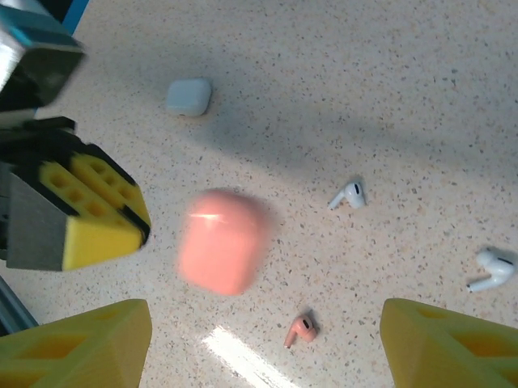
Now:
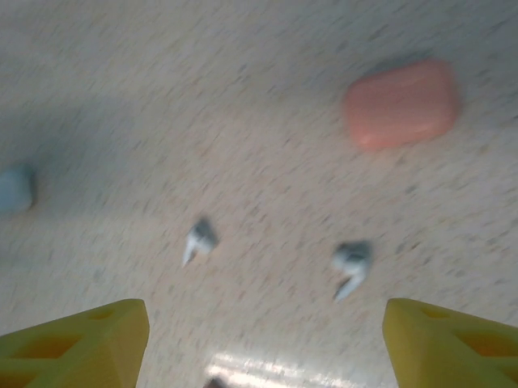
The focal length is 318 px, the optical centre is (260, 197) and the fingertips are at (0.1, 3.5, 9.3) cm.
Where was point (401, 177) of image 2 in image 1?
out of view
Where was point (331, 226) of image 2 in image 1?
[486, 229]
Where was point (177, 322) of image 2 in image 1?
[294, 255]
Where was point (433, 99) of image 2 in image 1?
out of view
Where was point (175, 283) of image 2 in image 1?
[307, 223]
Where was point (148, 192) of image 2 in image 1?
[315, 141]
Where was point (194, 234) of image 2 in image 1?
[352, 187]
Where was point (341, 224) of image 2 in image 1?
[496, 230]
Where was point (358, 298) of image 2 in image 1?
[487, 298]
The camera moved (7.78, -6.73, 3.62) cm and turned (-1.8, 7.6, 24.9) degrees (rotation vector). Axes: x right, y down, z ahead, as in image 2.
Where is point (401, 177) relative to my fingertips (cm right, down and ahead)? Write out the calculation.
In image 1: out of view, so can't triangulate
Estimated depth ≈ 19.3 cm
Right of the camera = (x − centre x) × depth / focal length = (401 − 260) × 19.3 / 318 = 8.6 cm
Down from the camera = (y − centre y) × depth / focal length = (177 − 197) × 19.3 / 318 = -1.2 cm
Offset = (right, down, depth) − fingertips = (8.6, -1.2, 19.3) − (0.1, 3.5, 9.3) = (8.5, -4.7, 10.0) cm
Between the fingers? no
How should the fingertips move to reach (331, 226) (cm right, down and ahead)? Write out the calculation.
In image 1: (486, 229)
Lens distortion: small
Corrected for the turn = (486, 229) rotated by (1.8, -7.6, -24.9) degrees = (420, 135)
Disparity in y = 135 − 226 = -91 px
Pixels from centre = 135 − 197 = -62 px
Depth = (focal length × move down − pixels from centre × move ahead) / disparity = (318 × (-6.73) − (-62) × 3.62) / (-91) = (-2140.14 − (-224.44)) / (-91) = -1915.7 / (-91) = 21.1 cm
Right of the camera = (x − centre x) × depth / focal length = (331 − 260) × 21.1 / 318 = 4.7 cm
Down from the camera = (y − centre y) × depth / focal length = (226 − 197) × 21.1 / 318 = 1.9 cm
Offset = (right, down, depth) − fingertips = (4.7, 1.9, 21.1) − (0.1, 3.5, 9.3) = (4.6, -1.6, 11.8) cm
Between the fingers? no
